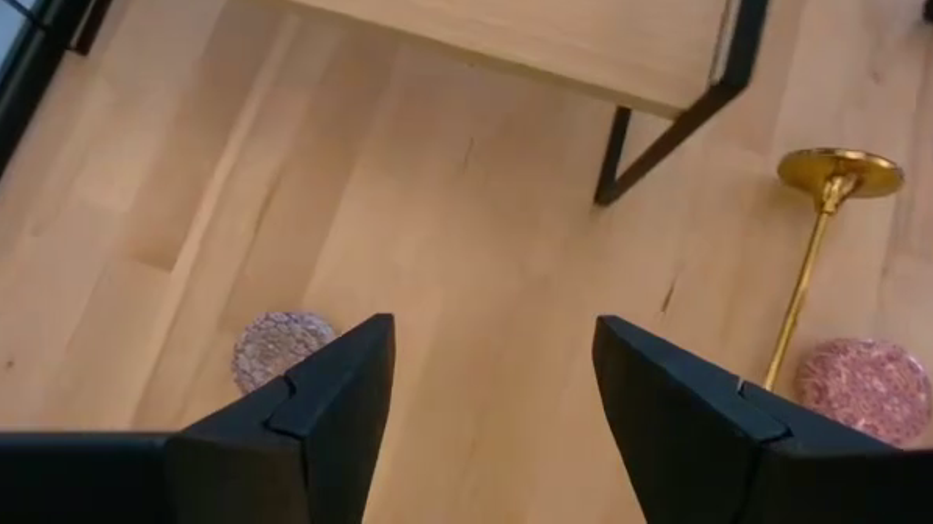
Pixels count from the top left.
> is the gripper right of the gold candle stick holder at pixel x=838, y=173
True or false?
false
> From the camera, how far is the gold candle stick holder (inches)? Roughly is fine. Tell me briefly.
Roughly 12 inches from the viewpoint.
